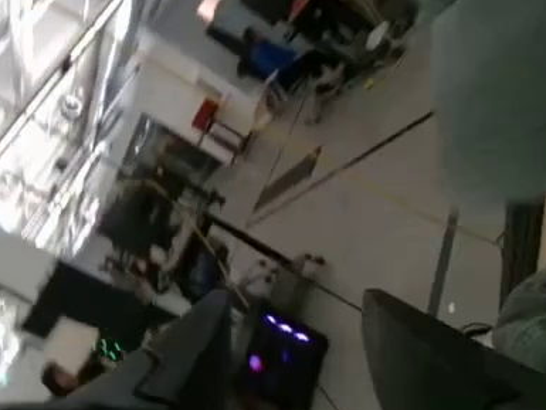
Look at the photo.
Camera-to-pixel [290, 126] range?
about 5.94m
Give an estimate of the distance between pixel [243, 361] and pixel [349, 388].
about 0.59m
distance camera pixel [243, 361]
about 2.50m
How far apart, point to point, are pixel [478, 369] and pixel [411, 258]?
about 2.57m
